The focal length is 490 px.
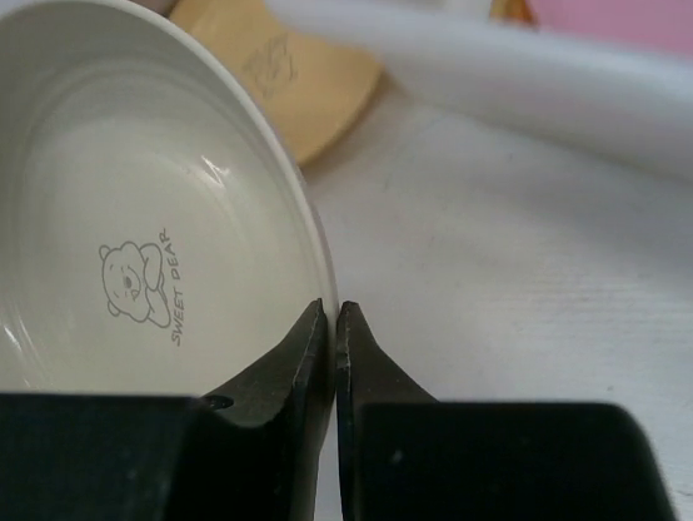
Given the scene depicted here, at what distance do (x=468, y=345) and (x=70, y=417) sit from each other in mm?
244

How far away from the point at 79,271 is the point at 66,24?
93 mm

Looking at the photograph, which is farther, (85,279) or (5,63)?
(85,279)

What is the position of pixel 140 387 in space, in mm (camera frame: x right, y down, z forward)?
(-82, 50, 195)

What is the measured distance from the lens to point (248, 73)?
358mm

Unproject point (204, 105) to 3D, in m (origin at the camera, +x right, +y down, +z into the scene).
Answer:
(-0.045, -0.049, 0.157)

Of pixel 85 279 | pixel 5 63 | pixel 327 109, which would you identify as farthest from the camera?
pixel 327 109

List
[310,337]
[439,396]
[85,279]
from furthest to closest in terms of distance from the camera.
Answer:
[439,396]
[85,279]
[310,337]

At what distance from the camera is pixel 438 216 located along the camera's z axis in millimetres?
281

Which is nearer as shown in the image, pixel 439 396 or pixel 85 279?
pixel 85 279

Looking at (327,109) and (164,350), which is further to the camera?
(327,109)

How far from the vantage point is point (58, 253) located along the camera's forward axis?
203mm

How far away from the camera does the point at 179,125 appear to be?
167mm

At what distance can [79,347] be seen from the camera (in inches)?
8.09

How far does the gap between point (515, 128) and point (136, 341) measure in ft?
0.724

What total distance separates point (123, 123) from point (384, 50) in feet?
0.346

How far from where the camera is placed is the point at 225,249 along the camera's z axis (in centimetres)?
17.0

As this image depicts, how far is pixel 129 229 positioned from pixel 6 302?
7.5 cm

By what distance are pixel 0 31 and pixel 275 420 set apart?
6.71 inches

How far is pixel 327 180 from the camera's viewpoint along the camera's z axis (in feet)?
1.038

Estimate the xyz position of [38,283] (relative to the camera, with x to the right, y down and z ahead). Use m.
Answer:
(-0.132, 0.010, 0.210)

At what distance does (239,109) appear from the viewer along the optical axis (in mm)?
144

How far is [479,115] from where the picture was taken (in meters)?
0.282
